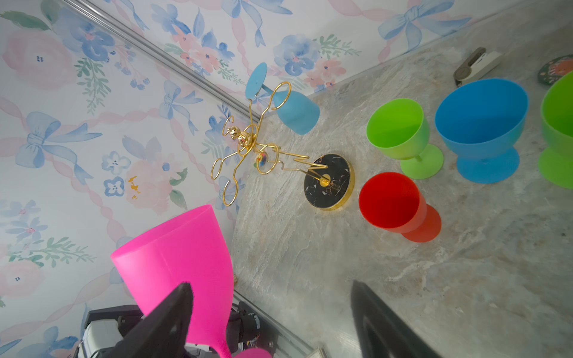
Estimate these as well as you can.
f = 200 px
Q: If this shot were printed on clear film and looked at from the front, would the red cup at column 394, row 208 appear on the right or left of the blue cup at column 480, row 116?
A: Left
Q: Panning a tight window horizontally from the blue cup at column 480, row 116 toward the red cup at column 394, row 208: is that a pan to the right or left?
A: Left
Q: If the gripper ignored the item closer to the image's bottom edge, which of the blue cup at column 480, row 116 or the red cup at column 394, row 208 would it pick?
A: The blue cup
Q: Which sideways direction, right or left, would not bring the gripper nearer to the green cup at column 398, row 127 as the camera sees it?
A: Left
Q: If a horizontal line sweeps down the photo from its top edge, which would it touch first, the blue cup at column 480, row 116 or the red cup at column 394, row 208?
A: The blue cup
